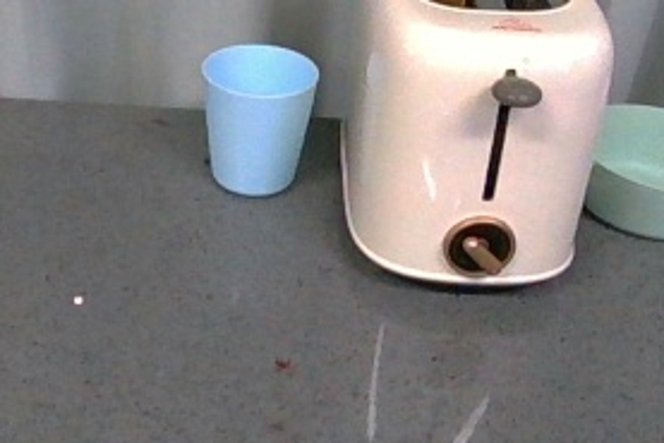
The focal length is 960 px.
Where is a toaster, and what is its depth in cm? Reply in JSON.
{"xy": [471, 135], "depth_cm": 51.0}
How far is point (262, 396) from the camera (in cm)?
49.5
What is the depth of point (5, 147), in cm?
71.0
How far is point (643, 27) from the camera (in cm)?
71.6
